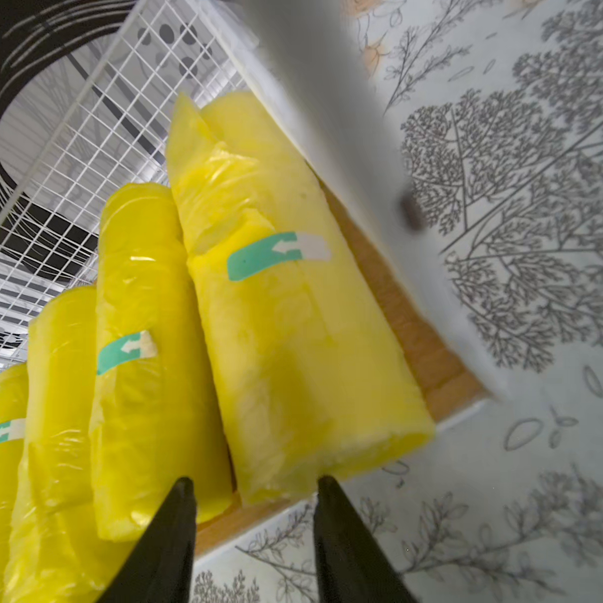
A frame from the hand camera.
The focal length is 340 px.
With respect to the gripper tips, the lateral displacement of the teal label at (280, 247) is 0.6 centimeters to the right.
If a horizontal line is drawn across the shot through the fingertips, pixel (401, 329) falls above it.
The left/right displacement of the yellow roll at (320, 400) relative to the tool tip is 1.3 centimeters to the right.
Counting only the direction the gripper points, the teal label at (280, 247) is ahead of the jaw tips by 2.2 centimeters.
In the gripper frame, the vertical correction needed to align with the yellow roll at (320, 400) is 3.9 centimeters up.
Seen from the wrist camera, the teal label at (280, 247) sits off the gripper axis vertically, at 6.0 centimeters up.
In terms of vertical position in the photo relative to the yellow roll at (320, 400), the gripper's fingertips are further down.
